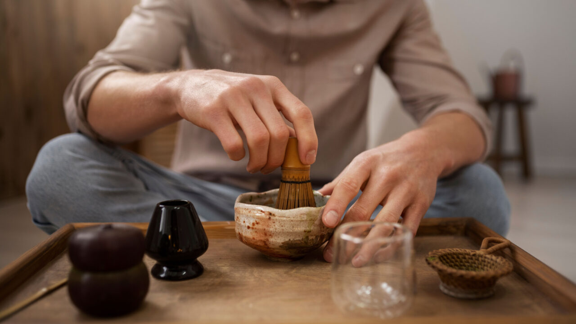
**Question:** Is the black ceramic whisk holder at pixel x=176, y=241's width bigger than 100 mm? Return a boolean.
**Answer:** false

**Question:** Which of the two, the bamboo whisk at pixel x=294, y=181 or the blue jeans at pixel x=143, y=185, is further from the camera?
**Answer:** the blue jeans

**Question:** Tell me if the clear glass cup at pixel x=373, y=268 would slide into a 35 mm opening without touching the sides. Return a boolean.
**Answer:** false

